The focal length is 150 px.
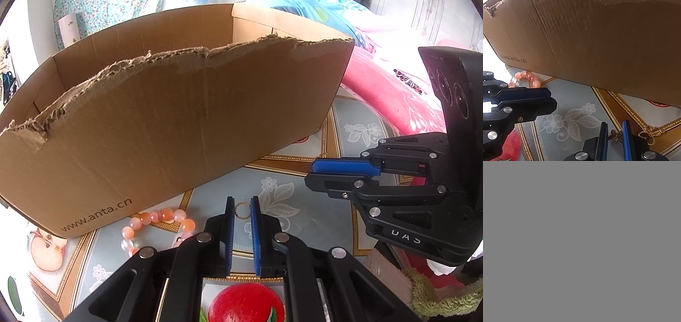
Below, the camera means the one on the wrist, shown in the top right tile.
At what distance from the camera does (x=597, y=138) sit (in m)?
0.095

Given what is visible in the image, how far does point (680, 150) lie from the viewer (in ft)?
0.324

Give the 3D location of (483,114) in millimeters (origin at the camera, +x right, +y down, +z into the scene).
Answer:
(-76, 23, 97)

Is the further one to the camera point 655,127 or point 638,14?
point 655,127

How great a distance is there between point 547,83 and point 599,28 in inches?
4.46

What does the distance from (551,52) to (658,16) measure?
0.110 m

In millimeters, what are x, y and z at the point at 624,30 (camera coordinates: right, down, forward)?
(27, -33, 94)

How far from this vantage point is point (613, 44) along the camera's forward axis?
0.357 feet

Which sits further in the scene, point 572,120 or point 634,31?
point 572,120

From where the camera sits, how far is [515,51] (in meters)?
0.197

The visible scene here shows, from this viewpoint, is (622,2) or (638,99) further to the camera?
(638,99)

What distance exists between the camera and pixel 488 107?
0.198 metres

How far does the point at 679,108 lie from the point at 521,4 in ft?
0.576

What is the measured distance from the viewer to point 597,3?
0.088m

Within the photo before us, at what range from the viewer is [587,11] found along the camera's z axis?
0.096 m

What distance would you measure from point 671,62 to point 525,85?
0.178 metres

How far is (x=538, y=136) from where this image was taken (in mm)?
146

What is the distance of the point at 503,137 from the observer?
0.095 meters

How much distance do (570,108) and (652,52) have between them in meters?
0.099

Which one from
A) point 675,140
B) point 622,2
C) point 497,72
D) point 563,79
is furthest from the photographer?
point 497,72

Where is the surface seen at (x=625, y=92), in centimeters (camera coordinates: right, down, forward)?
(4.3, 1.2, 14.7)

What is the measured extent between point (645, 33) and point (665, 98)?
0.227 ft

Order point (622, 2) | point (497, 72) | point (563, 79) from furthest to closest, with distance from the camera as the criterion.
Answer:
point (497, 72) > point (563, 79) > point (622, 2)
